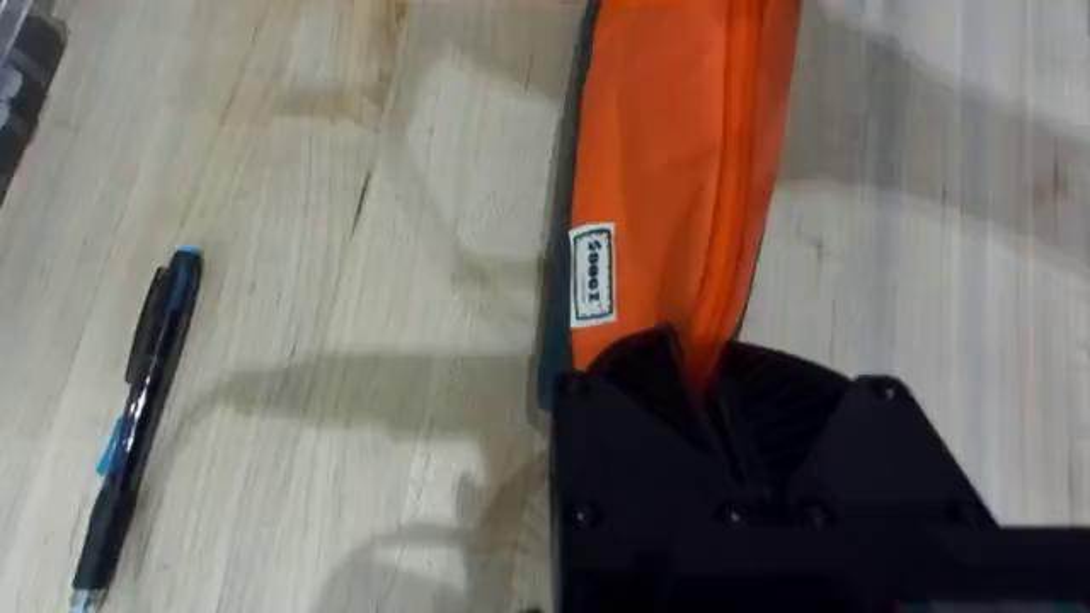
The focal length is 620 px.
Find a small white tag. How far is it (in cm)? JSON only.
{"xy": [591, 237], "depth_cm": 22.6}
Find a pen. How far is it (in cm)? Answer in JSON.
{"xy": [160, 331], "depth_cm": 24.1}
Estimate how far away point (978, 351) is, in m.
0.292
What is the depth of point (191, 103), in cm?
26.9
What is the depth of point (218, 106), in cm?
27.0
